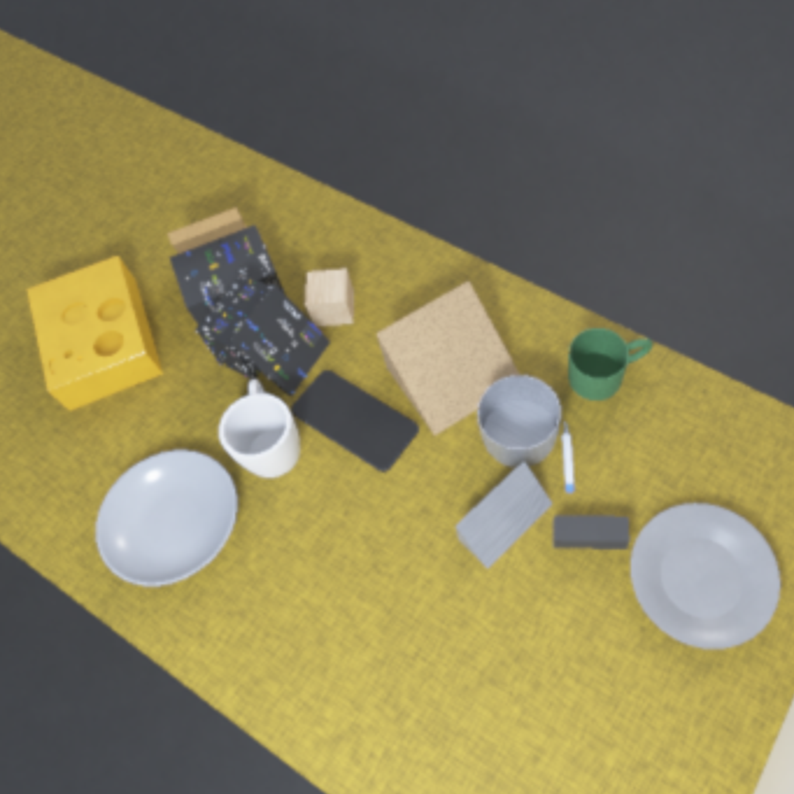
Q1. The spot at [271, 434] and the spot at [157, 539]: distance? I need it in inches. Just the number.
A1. 7.1

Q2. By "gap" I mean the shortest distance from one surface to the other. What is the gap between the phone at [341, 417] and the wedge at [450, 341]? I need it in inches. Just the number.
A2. 0.4

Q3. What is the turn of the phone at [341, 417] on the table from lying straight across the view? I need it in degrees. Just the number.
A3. 37

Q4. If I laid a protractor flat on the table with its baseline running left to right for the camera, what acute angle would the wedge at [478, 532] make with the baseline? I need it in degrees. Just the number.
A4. 41

